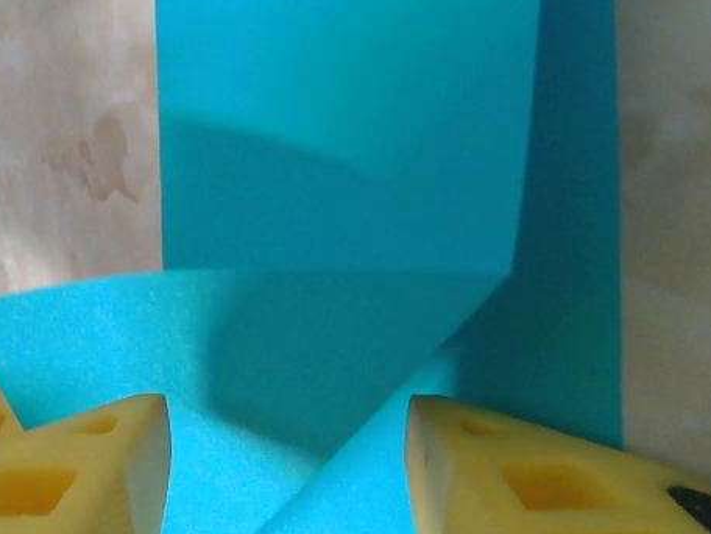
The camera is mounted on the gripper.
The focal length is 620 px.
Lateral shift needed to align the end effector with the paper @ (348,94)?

Right 9mm

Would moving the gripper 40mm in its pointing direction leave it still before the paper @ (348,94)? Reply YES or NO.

NO

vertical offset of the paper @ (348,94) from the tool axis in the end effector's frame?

Up 45mm

